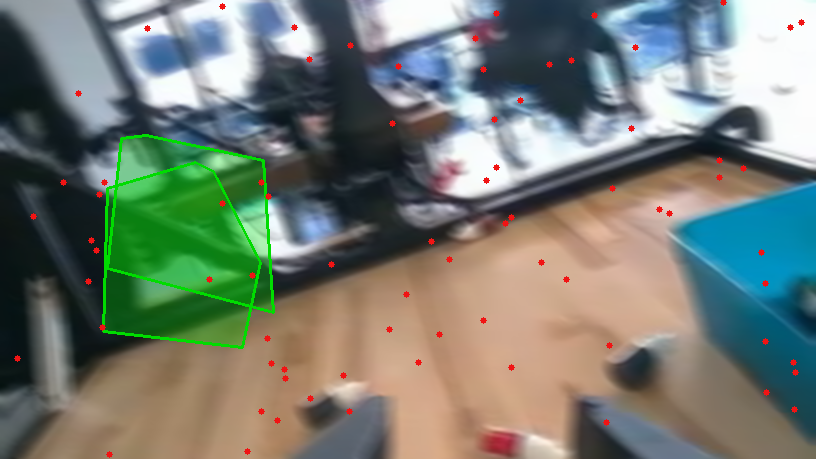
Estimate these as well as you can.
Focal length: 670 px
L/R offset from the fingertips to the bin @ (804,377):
Right by 15.1 centimetres
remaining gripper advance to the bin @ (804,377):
16.9 centimetres
